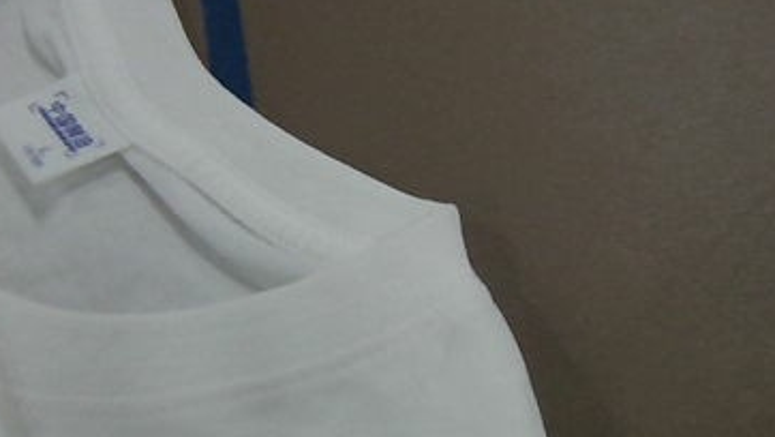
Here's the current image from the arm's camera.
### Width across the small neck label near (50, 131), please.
Somewhere near 25 mm.

